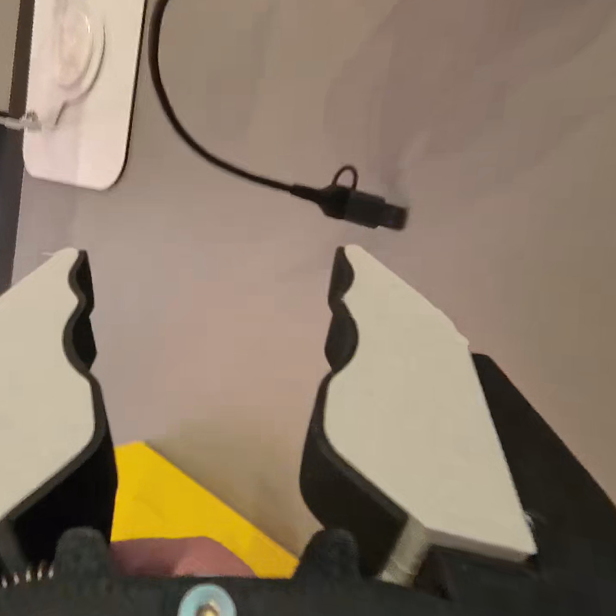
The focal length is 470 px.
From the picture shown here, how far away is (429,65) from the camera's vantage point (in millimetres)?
243

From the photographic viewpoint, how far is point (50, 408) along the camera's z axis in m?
0.071

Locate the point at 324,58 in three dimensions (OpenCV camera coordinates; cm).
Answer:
(0.7, -14.2, 26.9)

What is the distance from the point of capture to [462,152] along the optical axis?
0.240m

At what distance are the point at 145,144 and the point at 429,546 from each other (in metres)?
0.352

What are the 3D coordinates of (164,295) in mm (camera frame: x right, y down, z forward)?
(-113, -10, 348)

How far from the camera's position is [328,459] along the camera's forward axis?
7.2cm

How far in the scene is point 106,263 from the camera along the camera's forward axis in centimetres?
38.0

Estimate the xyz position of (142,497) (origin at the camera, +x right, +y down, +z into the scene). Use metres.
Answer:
(-0.111, 0.124, 0.301)

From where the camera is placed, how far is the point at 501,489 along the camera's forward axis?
73 millimetres

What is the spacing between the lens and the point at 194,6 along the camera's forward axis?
1.025 feet

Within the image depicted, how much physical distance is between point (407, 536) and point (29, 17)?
21.93 inches

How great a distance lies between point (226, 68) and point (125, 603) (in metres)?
0.320

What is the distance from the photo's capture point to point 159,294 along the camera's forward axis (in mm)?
350

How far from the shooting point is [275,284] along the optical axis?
0.298 meters
